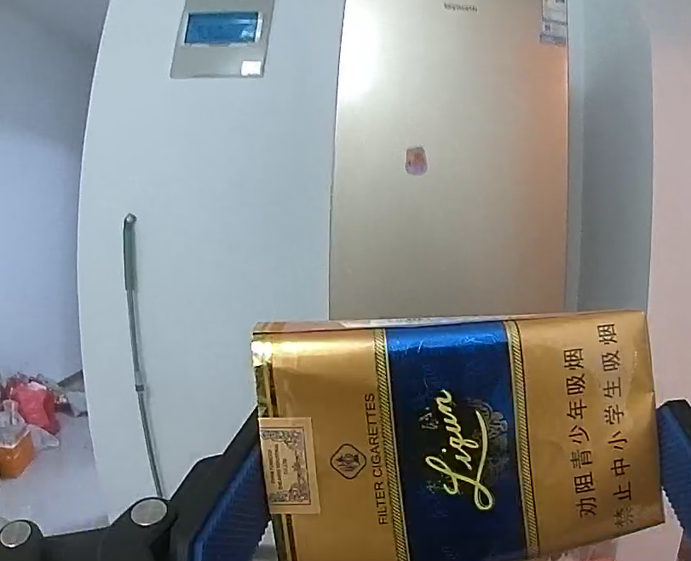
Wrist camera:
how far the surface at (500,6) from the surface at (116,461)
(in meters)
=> It's about 1.873 m.
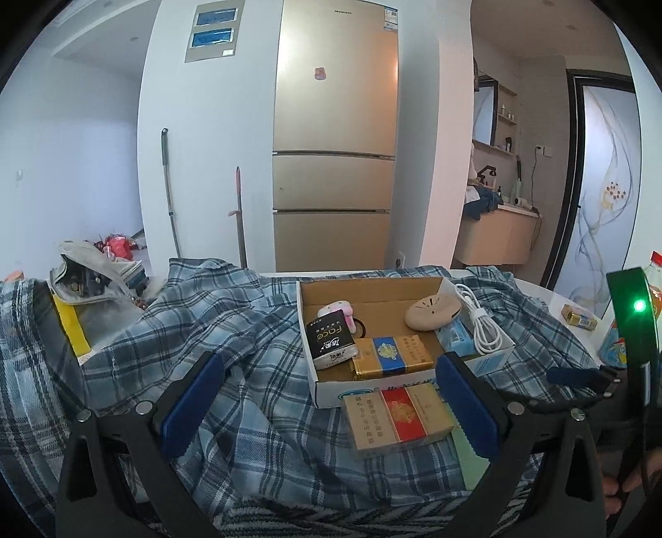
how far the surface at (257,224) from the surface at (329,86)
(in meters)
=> It's about 0.955 m.
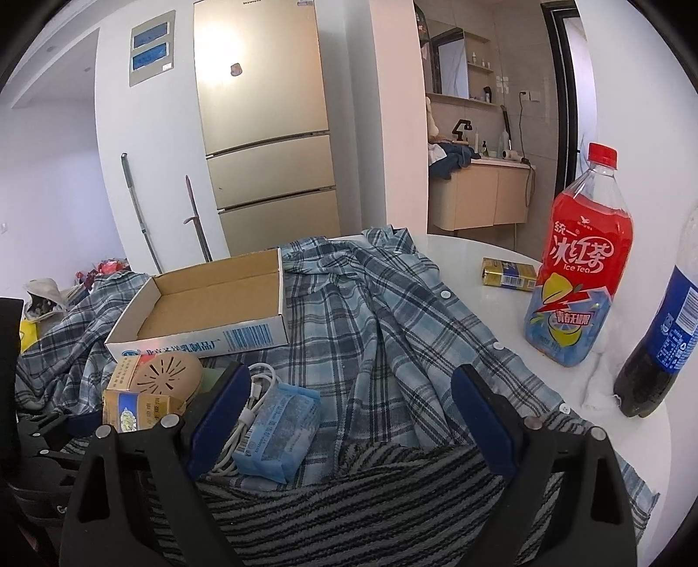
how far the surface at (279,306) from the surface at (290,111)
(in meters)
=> It's about 0.972 m.
